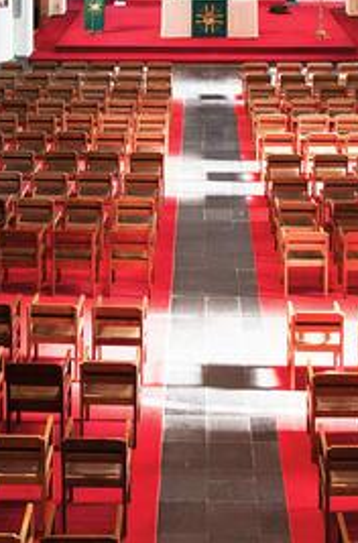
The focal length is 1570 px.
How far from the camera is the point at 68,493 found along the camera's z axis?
12.2 metres

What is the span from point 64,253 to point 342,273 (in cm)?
335

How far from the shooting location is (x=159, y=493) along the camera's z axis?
495 inches

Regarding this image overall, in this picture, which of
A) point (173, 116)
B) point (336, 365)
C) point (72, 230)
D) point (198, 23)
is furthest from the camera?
point (198, 23)

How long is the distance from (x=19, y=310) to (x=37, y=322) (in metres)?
1.50

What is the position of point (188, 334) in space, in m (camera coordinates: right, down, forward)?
(0.10, 0.67, 16.70)

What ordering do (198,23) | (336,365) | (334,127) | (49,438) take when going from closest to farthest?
1. (49,438)
2. (336,365)
3. (334,127)
4. (198,23)

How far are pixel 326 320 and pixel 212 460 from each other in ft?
7.43

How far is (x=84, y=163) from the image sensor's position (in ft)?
77.3

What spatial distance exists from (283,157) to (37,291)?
5.37m

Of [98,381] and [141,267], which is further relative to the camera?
[141,267]

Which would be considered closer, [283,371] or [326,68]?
[283,371]

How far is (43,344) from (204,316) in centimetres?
212

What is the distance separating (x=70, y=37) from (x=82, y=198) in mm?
19340

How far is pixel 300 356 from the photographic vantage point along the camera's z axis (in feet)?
52.3

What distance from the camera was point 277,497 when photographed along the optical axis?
12.5 m

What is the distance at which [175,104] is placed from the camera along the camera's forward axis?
30.5 m

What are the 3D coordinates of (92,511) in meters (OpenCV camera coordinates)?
(-0.66, 1.84, 12.07)

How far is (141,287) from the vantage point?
18.4 m

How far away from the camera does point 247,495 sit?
12.5 meters

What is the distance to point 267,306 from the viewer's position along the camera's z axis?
1771 cm

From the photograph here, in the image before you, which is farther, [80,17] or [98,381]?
[80,17]

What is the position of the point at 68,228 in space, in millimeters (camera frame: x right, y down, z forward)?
(-1312, -506, 18546)
